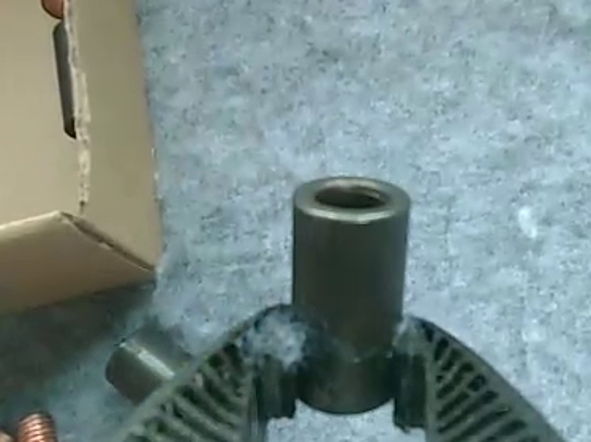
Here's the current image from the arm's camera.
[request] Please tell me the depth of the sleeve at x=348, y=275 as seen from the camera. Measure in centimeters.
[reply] Around 10.6 cm.
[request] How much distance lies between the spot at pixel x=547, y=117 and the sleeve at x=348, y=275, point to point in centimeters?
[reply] Around 11.6 cm.
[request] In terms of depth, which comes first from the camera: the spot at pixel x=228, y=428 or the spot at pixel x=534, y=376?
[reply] The spot at pixel x=228, y=428.
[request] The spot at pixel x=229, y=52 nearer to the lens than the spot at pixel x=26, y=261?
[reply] No.
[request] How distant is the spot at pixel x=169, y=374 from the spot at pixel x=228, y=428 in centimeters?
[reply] Around 9.6 cm.
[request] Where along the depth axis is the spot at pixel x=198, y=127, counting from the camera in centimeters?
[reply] Around 22.3 cm.
